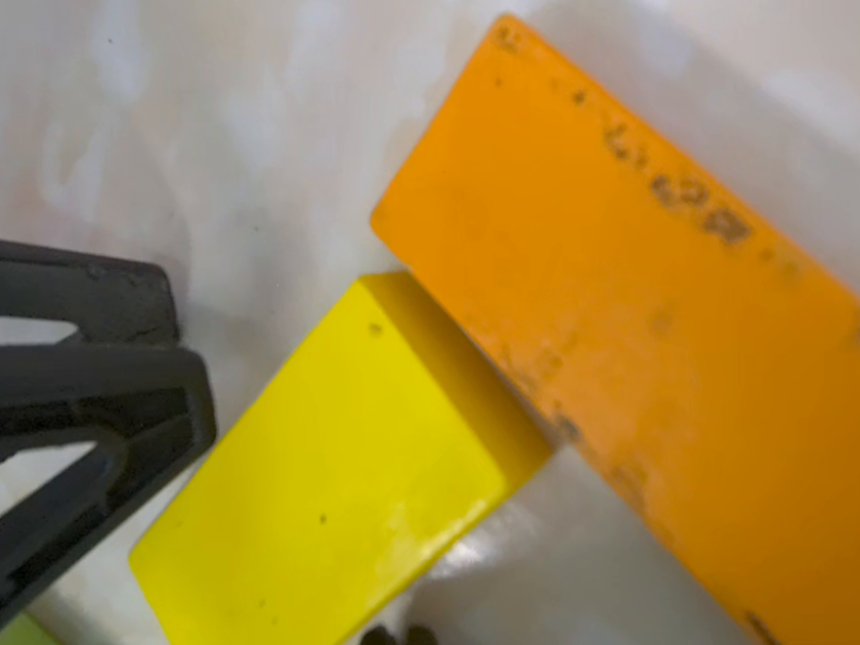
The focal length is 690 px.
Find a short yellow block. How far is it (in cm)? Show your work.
Position in the image: (386, 441)
Endpoints: (238, 419), (396, 594)
Size in pixels = sqrt((396 - 238)^2 + (594 - 419)^2) = 236 px
Actual size: about 2.8 cm
Depth = focal length * actual size / size in pixels = 690 * 2.8 / 236 = 8.2 cm
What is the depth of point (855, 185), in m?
0.072
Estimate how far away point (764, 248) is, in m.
0.063
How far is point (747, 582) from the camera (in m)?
0.064
